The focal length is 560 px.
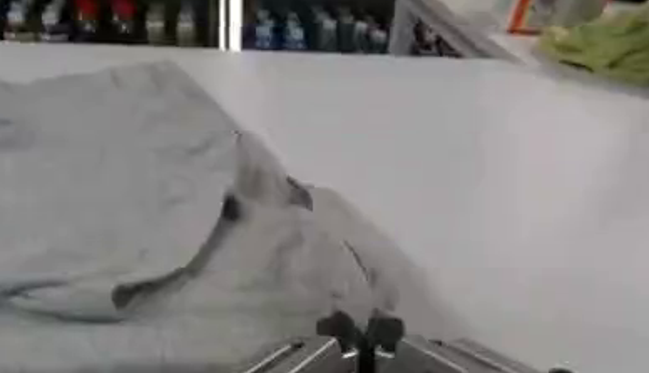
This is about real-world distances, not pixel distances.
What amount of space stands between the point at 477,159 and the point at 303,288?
9.64 inches

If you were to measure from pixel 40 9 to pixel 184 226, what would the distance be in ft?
4.021

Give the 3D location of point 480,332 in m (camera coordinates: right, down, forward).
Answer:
(0.087, 0.081, 0.301)

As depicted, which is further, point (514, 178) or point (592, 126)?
point (592, 126)

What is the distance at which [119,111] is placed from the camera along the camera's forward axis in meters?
0.454

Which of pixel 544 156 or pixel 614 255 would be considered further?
pixel 544 156

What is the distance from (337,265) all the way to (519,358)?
0.110 m

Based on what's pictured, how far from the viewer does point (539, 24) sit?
834mm

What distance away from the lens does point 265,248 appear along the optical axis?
31.9 cm

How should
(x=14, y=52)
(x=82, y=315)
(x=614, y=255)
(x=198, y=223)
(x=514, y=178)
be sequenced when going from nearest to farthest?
(x=82, y=315)
(x=198, y=223)
(x=614, y=255)
(x=514, y=178)
(x=14, y=52)

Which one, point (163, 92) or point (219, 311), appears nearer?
point (219, 311)

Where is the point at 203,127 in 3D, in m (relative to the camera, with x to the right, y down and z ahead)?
(-0.093, -0.045, 0.434)

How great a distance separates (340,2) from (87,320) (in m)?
1.406

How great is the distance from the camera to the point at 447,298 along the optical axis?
32.2 cm

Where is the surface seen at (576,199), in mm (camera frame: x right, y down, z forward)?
(202, 11, 435)

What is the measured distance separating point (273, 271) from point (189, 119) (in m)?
0.189

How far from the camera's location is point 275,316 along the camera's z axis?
0.898ft

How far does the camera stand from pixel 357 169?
435mm

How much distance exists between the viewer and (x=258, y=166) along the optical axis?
408 millimetres

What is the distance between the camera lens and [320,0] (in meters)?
1.530

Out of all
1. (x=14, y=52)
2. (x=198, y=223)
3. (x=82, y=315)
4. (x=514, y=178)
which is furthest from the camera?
(x=14, y=52)

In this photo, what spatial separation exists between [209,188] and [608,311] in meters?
0.264

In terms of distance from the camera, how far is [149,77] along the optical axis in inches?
19.50
